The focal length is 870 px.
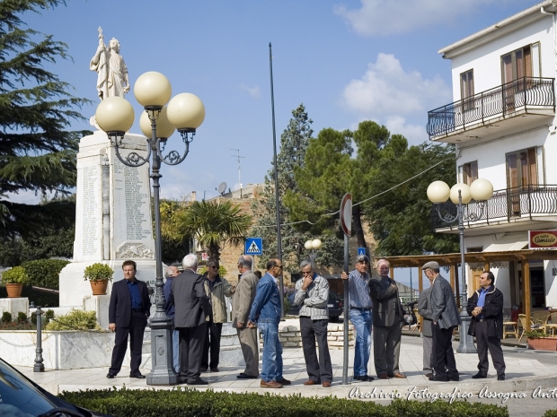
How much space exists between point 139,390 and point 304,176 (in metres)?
49.8

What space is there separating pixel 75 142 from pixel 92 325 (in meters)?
14.0

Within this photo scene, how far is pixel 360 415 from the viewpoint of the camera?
7.51 metres

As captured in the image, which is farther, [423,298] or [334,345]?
[334,345]

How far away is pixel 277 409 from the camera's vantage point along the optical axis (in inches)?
306

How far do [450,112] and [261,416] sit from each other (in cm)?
2959

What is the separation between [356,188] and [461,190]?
101 ft

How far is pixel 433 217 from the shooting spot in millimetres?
37410

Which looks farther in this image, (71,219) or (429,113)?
(429,113)

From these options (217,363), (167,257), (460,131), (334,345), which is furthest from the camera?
(167,257)

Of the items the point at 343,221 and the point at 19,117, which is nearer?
the point at 343,221

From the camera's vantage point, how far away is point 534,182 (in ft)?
105

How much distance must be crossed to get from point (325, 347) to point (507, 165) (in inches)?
902

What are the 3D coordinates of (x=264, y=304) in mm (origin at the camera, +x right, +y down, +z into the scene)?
(-199, 1372, 12415)

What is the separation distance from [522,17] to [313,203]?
2816 centimetres

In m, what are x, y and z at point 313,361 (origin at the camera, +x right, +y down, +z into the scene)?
(0.49, 2.17, 12.29)

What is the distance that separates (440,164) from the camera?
45621 millimetres

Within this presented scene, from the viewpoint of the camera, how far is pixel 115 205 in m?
19.3

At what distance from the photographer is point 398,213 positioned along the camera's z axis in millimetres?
46099

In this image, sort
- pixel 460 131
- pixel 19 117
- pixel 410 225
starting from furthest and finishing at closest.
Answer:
pixel 410 225
pixel 460 131
pixel 19 117

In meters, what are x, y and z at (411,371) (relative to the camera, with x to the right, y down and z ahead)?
(2.22, 2.74, 14.57)

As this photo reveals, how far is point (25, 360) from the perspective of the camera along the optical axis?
53.5 ft

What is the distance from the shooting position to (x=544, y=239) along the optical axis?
98.9 feet
